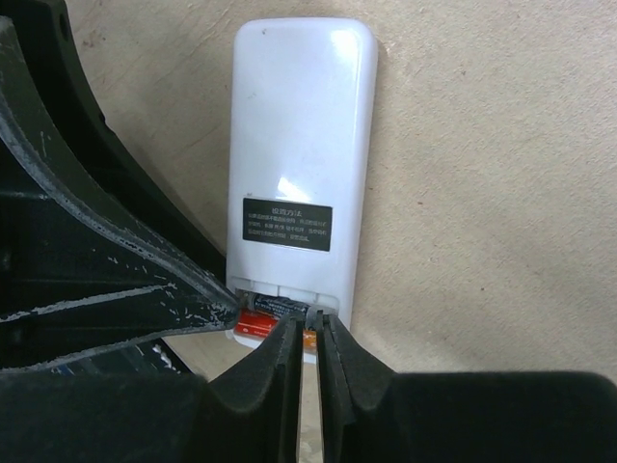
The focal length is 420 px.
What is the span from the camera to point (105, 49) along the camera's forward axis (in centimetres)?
19.7

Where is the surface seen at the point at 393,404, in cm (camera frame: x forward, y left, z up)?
(4.0, -0.8, -1.7)

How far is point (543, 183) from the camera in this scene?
0.14 m

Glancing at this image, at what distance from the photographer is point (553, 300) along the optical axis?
0.15 metres

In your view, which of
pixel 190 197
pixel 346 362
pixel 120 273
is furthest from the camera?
pixel 190 197

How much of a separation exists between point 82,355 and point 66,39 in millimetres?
103

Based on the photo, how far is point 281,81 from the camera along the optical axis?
151 mm

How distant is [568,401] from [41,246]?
0.14m

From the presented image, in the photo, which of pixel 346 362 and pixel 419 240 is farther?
pixel 419 240

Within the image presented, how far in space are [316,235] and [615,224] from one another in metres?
0.10

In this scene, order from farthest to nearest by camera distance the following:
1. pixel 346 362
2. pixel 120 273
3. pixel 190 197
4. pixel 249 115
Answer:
1. pixel 190 197
2. pixel 249 115
3. pixel 120 273
4. pixel 346 362

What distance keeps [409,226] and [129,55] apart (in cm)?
14.8

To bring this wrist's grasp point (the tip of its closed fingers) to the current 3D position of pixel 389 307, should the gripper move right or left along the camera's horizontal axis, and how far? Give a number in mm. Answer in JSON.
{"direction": "right", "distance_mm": 33}

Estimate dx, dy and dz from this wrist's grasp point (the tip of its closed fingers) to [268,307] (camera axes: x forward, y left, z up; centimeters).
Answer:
(2.6, 1.7, -0.3)

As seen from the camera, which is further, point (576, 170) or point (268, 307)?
point (268, 307)

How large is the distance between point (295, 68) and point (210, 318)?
0.10m

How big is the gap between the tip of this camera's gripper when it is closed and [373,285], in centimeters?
3.6

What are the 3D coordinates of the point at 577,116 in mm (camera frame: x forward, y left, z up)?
(137, -89, 38)

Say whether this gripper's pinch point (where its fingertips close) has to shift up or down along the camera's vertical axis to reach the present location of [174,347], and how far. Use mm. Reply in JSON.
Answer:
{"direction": "down", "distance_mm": 32}

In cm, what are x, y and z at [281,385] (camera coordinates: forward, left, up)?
(9.1, 0.6, -3.4)

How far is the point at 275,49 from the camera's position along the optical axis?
150mm

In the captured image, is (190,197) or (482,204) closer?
(482,204)

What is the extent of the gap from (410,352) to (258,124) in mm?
109

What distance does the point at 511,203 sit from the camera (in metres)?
0.15

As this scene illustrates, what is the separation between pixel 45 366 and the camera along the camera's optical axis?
13.8 cm

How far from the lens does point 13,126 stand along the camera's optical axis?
0.09 m

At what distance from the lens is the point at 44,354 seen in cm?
13.6
